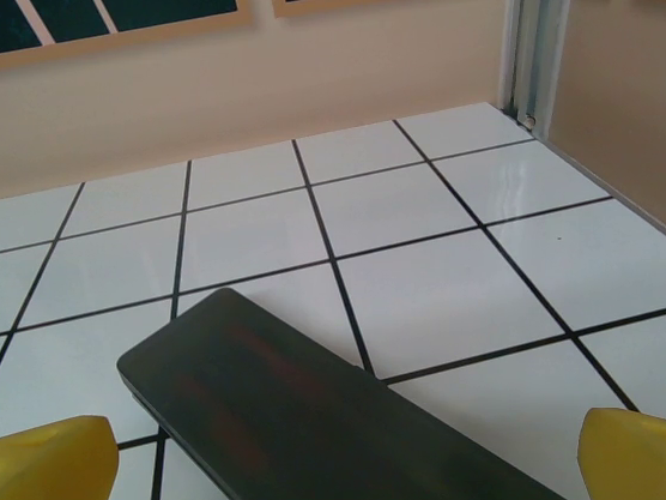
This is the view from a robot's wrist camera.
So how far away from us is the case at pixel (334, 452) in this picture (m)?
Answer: 0.170 m
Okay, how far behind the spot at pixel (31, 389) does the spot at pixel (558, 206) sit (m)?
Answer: 0.073 m
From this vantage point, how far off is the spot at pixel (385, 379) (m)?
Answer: 0.222 m
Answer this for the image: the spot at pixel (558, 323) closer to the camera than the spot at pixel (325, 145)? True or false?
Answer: true
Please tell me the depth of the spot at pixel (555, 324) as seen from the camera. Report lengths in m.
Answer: 0.236 m
